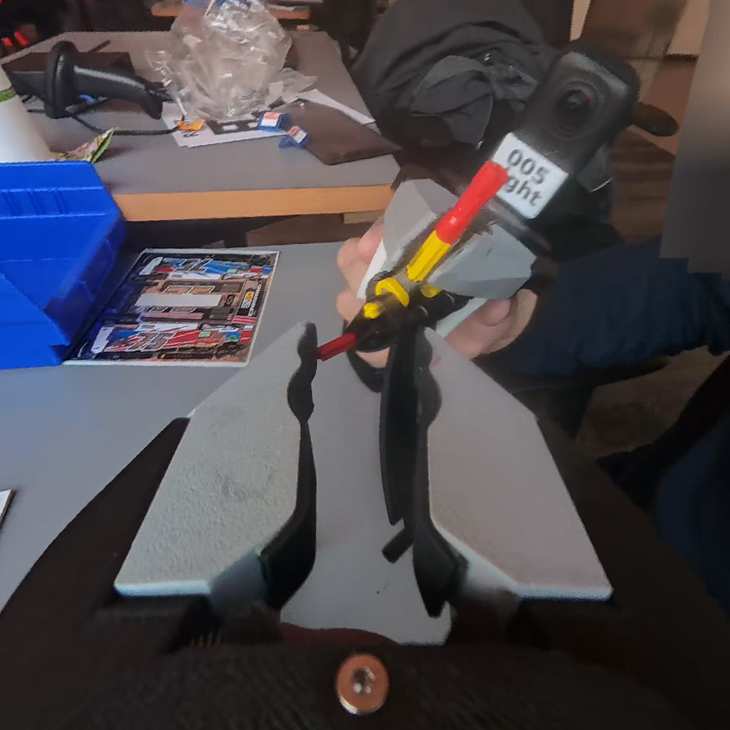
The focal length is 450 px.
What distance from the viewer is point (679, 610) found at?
60 mm

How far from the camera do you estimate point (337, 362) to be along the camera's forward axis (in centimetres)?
39.0

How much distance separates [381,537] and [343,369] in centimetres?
15.4

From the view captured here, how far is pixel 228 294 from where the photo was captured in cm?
46.6

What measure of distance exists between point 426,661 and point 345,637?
0.691 ft

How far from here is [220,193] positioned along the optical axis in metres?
0.493

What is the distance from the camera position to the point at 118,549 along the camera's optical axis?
0.222ft

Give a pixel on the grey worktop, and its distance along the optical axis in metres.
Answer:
(7,433), 0.327 metres

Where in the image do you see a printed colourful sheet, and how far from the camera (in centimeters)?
[180, 306], 44.9 centimeters

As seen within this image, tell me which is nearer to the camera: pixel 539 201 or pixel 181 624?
pixel 181 624

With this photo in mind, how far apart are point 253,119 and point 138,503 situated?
0.739 m

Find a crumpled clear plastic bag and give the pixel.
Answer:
(226, 52)

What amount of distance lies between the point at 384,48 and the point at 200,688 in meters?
1.176

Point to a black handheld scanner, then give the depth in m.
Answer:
(94, 81), 0.649 m

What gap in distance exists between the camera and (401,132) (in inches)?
34.87

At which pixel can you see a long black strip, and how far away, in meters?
(402,439), 0.151 meters

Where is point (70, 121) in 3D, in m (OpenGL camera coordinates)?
(-0.433, 0.357, -0.664)

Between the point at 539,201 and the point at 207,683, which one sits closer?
the point at 207,683

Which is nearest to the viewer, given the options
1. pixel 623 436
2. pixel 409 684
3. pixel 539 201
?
pixel 409 684

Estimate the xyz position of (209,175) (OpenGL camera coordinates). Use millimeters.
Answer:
(-182, 221, -526)

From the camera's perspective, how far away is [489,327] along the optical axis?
232 mm

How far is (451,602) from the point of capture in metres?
0.074
